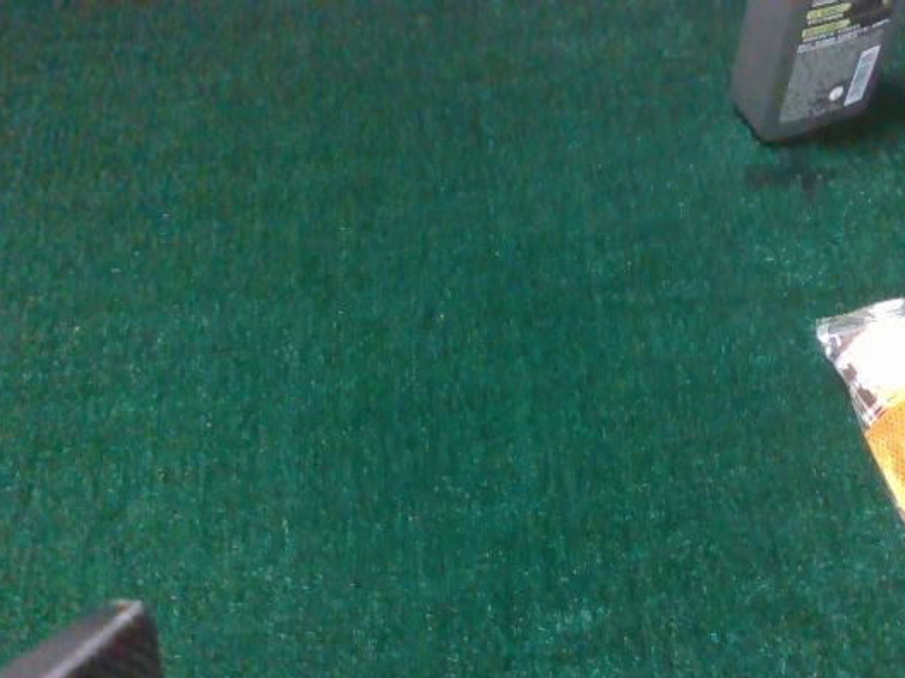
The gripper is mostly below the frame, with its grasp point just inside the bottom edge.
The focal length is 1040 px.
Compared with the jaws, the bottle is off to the right.
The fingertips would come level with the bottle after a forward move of 403 millimeters.
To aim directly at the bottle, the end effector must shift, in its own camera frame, up.
